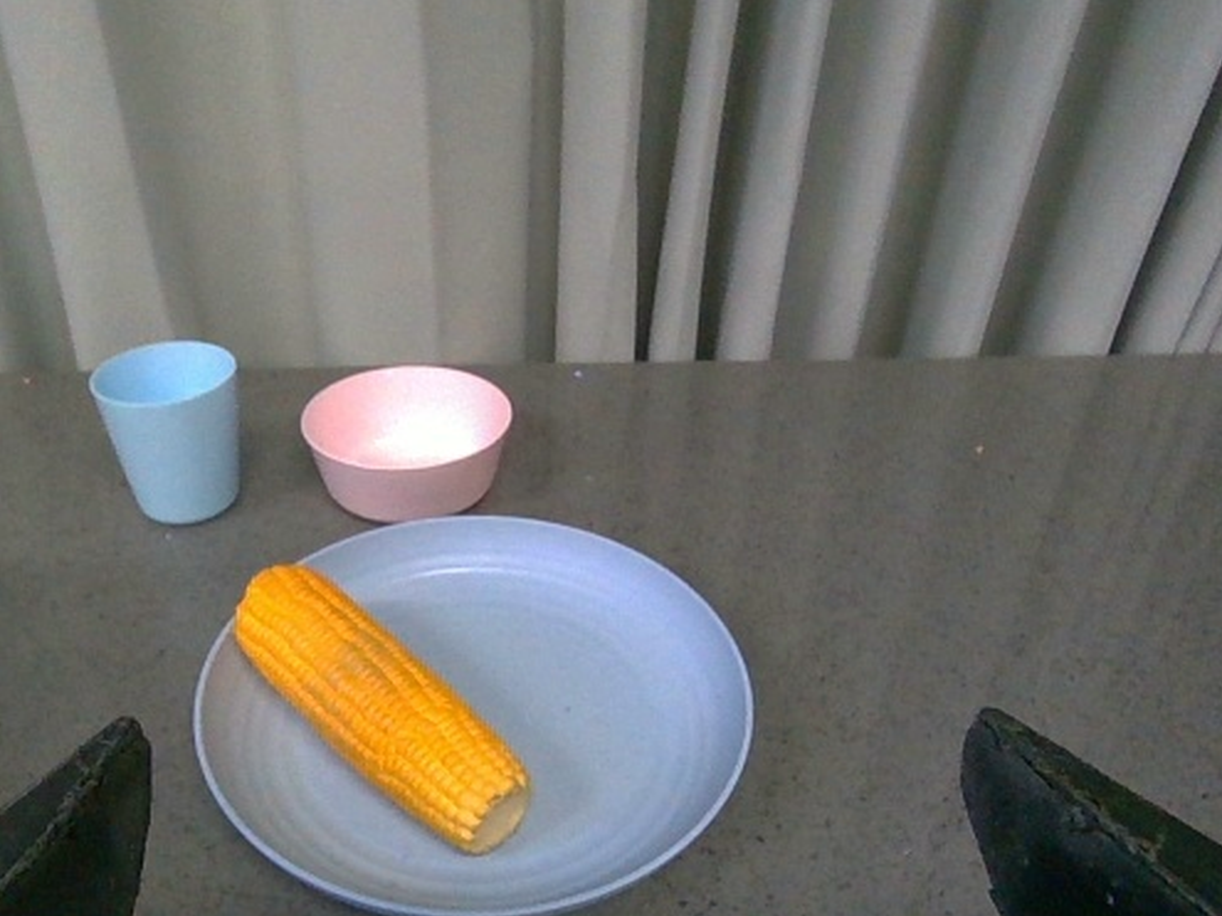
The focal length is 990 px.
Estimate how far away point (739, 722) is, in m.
0.383
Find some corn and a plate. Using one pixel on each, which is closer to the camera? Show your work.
Corn: at (381, 707), depth ≈ 37.0 cm
Plate: at (578, 645), depth ≈ 45.7 cm
Depths: 37.0 < 45.7
Closer to the camera: corn
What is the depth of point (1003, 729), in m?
0.094
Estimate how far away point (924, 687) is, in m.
0.440
